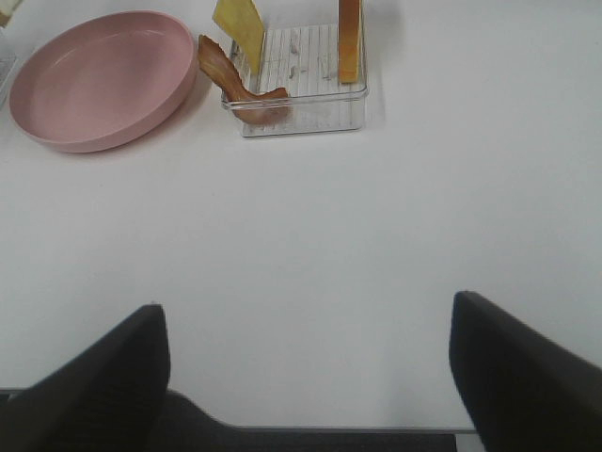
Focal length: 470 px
[request] What's the distance from my viewpoint to the surface at (546,411)? In mm, please. Digits only.
[reply] 79
[request] the depth at the surface at (444,299)? In mm, please. Digits only.
[reply] 341
[request] How far back from the lens is the surface at (165,259)? In mm, please. Digits only.
[reply] 394
[request] How far does the surface at (89,282) lie from the point of view of this shot? In mm, please. Digits only.
[reply] 390
[request] How far from the camera would you say the surface at (66,213) is? In mm, please. Digits only.
[reply] 437
